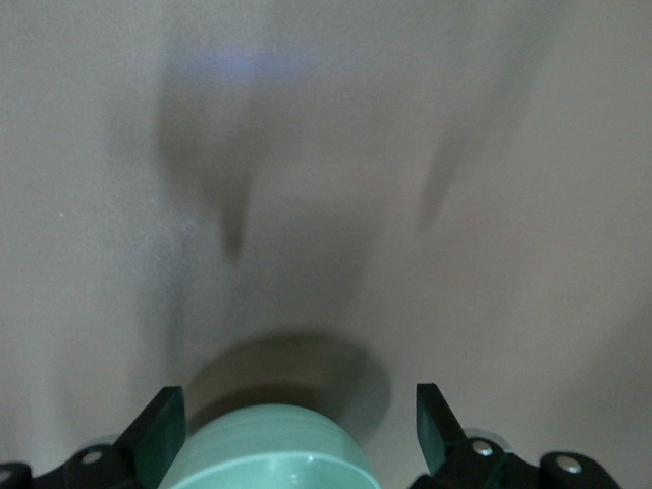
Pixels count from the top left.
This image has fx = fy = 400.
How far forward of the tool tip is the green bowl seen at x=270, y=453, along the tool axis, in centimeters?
2.1 cm or so.
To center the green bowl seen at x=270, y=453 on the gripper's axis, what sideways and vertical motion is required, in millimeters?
In the gripper's frame, pointing the fingers straight at the green bowl seen at x=270, y=453 calls for a shift of 17 mm to the left and 43 mm down.
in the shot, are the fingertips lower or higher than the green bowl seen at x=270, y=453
In the shot, the fingertips appear higher than the green bowl seen at x=270, y=453.
